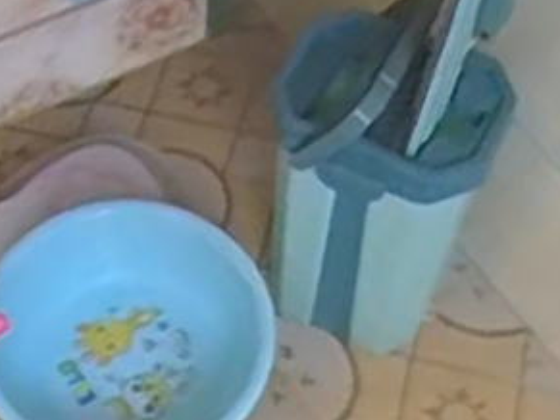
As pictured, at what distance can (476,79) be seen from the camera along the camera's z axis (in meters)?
1.323

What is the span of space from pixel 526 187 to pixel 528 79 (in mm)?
153

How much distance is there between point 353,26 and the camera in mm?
1304

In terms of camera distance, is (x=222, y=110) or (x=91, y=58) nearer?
(x=91, y=58)

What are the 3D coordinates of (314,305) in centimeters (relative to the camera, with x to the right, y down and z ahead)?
(4.1, 11.5, 152.7)

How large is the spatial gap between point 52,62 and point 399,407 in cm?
59.1

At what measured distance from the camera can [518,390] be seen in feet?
5.063

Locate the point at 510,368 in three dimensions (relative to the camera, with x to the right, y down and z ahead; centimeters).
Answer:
(27.8, 19.3, 155.8)

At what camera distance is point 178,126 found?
179.0 centimetres

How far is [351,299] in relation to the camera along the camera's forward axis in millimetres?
1485

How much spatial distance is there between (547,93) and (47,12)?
0.514 meters

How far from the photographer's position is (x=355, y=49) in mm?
1315

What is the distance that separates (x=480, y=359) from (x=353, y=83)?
42.1 cm

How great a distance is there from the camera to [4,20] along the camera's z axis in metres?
1.154

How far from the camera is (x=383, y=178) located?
1.261 metres

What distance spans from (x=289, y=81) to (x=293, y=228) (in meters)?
0.212

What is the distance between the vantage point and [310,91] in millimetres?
1337

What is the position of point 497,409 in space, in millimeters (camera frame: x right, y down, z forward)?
(257, 238, 1531)

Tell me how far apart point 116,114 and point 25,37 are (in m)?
0.666
